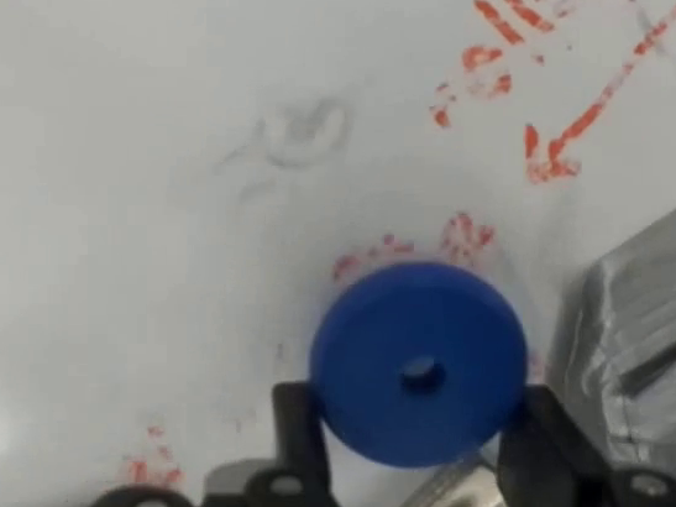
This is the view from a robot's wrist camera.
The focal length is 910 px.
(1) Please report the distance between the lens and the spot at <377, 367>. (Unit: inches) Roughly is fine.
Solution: 6 inches
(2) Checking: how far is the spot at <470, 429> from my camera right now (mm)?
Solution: 167 millimeters
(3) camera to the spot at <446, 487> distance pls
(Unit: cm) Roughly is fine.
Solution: 19 centimeters
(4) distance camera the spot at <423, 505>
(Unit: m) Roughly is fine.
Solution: 0.19 meters
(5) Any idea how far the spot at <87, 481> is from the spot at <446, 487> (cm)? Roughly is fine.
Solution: 8 centimeters
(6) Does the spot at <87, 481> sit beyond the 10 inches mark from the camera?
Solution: No
